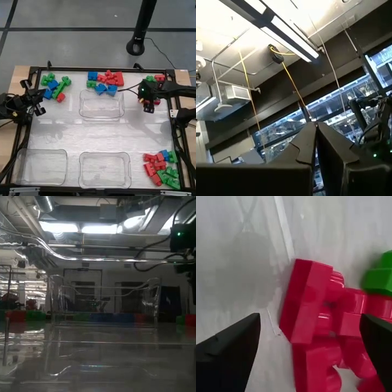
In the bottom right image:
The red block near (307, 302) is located 34 mm from the end effector's fingertips.
